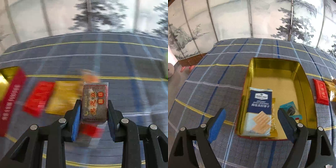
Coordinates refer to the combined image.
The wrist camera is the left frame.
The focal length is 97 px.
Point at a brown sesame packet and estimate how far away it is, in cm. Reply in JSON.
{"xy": [94, 103], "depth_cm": 10.5}
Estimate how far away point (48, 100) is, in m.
0.212
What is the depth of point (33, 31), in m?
0.922
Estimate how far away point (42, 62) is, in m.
0.342
